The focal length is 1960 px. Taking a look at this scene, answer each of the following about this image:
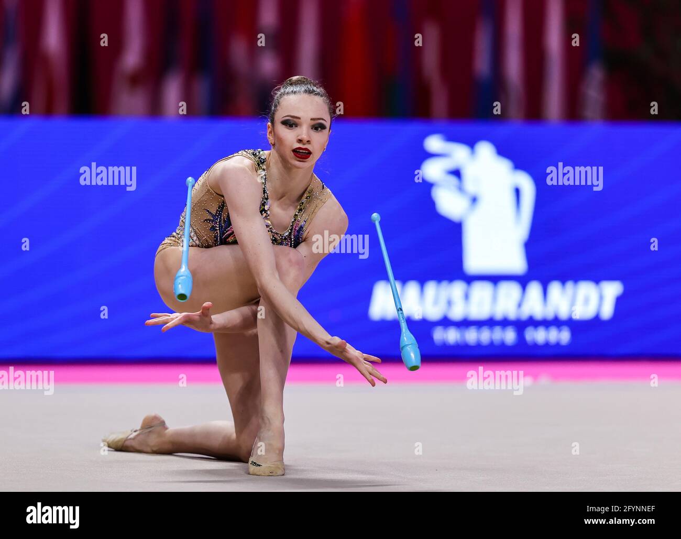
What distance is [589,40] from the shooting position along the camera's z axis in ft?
50.0

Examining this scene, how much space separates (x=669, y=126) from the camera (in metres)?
11.6

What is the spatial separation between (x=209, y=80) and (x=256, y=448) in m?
9.93

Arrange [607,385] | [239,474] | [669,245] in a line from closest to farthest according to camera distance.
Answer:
[239,474] → [607,385] → [669,245]

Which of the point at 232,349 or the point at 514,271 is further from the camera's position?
the point at 514,271

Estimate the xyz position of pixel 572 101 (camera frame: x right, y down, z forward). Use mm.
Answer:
(1827, -1319, 15453)

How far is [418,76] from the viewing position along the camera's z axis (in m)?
15.2

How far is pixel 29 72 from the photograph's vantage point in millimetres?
14352

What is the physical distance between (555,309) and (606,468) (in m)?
5.92

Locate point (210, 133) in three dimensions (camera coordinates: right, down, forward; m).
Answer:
(-0.71, -0.75, 10.82)

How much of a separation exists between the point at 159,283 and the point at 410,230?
5.46 m

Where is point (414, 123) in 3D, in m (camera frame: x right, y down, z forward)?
(0.42, -0.83, 11.16)

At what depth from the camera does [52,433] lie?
6.55 meters

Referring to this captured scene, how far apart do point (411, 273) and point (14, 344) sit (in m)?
2.25

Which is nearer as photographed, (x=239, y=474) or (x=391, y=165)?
(x=239, y=474)

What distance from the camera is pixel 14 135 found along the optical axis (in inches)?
419

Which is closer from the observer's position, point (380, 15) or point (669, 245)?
point (669, 245)

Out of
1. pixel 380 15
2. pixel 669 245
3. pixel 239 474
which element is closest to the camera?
pixel 239 474

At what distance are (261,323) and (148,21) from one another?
9718 mm

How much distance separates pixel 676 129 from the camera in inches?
457

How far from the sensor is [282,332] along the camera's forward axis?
522 cm

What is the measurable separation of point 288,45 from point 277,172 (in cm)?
978

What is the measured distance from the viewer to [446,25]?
50.1ft
